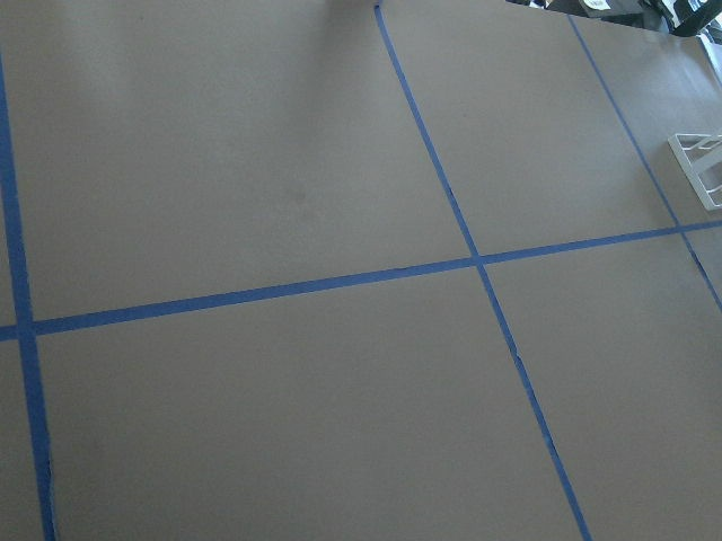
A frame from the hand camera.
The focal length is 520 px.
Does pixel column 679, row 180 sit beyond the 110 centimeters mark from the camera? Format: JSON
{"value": false}
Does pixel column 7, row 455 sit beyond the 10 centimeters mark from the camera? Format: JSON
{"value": true}
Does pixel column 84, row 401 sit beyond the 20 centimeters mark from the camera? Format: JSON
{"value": true}
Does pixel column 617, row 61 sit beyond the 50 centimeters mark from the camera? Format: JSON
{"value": true}
